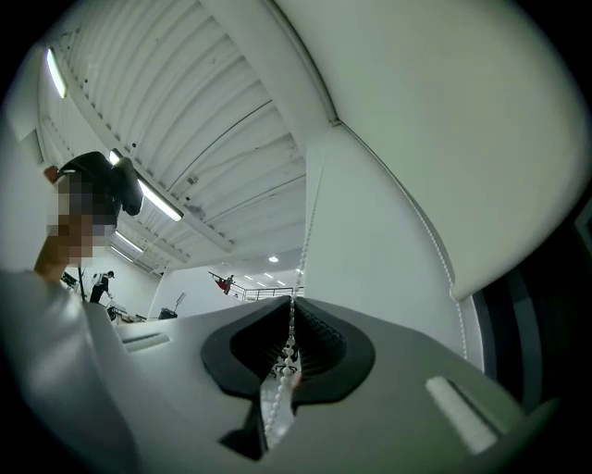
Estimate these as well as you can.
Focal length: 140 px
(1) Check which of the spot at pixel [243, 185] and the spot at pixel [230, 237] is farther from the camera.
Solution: The spot at pixel [230, 237].
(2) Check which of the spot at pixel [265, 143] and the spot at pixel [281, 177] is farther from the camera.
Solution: The spot at pixel [281, 177].
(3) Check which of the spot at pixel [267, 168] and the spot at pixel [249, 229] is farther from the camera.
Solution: The spot at pixel [249, 229].
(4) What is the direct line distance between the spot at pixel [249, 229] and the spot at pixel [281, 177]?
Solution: 3.3 ft.
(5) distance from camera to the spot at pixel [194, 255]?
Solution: 9.1 ft.
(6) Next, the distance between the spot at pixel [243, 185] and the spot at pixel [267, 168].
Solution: 1.1 ft.
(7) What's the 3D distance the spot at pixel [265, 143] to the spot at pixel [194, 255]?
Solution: 9.7 ft.
